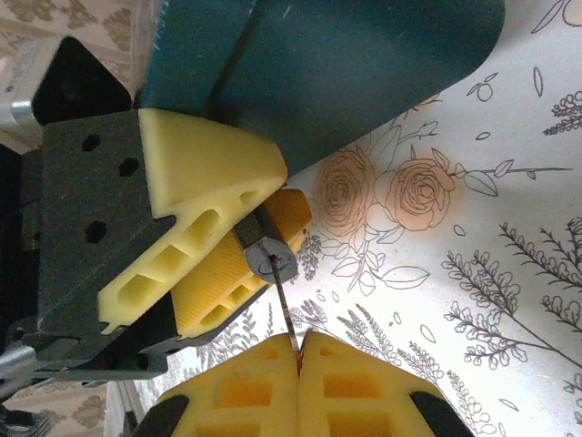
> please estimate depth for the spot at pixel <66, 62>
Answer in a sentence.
From the lens, the spot at pixel <66, 62> is about 0.137m away.
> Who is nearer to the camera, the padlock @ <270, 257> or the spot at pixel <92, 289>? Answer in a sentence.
Of the spot at pixel <92, 289> and the padlock @ <270, 257>, the one nearer the lens is the spot at pixel <92, 289>.
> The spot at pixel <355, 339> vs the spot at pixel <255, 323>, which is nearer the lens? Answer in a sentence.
Out of the spot at pixel <355, 339> and the spot at pixel <255, 323>, closest to the camera is the spot at pixel <355, 339>.
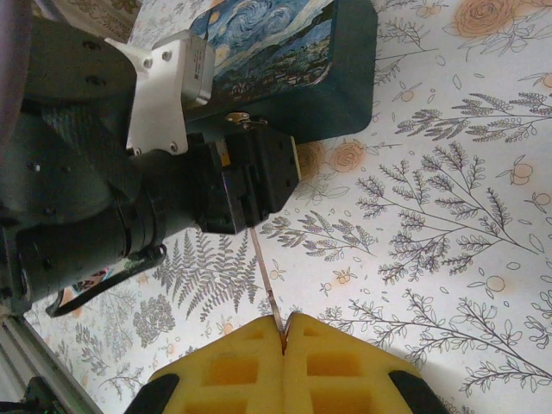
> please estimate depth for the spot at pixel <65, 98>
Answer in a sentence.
From the lens, the spot at pixel <65, 98> is about 0.105m away.
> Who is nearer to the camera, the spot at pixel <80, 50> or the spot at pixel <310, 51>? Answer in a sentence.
Of the spot at pixel <310, 51> and the spot at pixel <80, 50>, the one nearer the lens is the spot at pixel <80, 50>.
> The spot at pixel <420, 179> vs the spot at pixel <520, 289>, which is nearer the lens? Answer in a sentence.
Out of the spot at pixel <420, 179> and the spot at pixel <520, 289>, closest to the camera is the spot at pixel <520, 289>.
